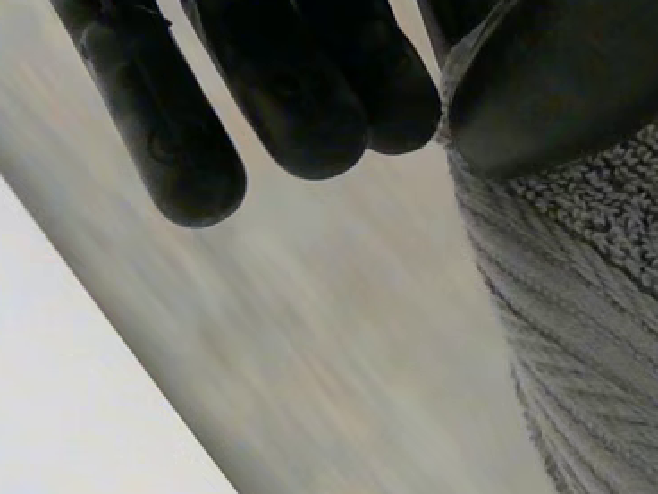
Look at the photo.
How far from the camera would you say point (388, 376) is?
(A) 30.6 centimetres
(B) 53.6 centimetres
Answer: B
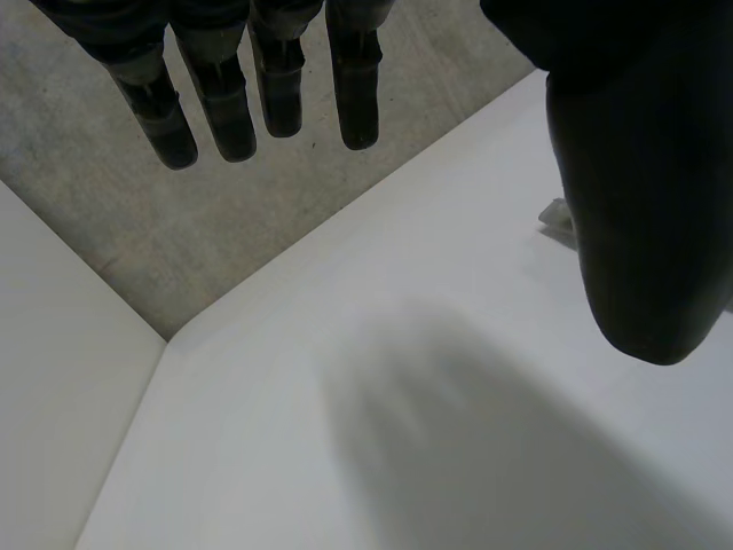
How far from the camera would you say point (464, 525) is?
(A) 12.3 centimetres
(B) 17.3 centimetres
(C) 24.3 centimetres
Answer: B
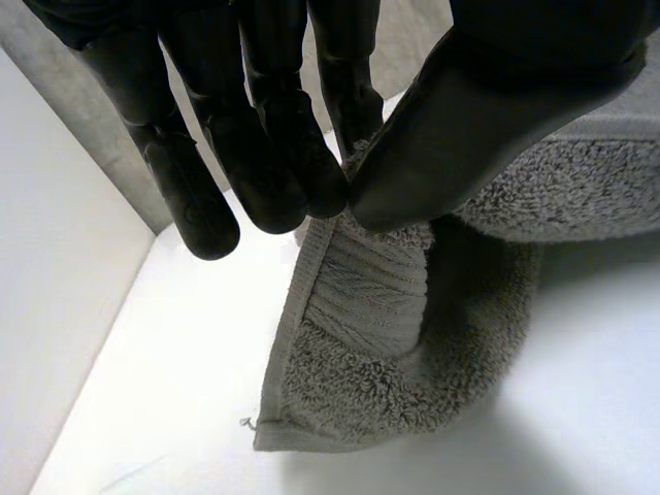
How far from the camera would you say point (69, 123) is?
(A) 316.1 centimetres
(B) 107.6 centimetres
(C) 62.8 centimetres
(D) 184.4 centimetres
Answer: C
